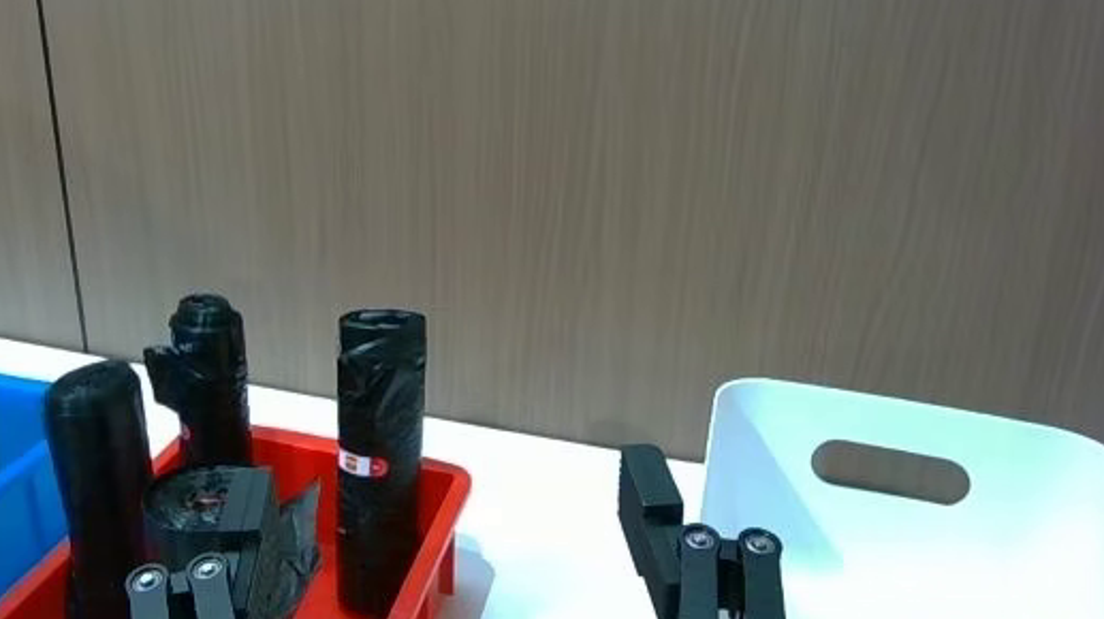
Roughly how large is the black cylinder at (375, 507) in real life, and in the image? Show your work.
True size ~ 16.4 cm
Opposite edges: (372, 615), (383, 310)
Size in pixels = sqrt((383 - 372)**2 + (615 - 310)**2) = 305 px
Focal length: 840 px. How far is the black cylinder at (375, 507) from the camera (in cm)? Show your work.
Distance = focal length * true size / size in pixels = 840 * 16.4 / 305 = 45.2 cm
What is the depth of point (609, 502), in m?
0.556
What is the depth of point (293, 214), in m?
0.640
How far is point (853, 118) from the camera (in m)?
0.501
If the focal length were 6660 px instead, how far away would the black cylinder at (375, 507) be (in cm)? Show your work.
Distance = focal length * true size / size in pixels = 6660 * 16.4 / 305 = 358.1 cm
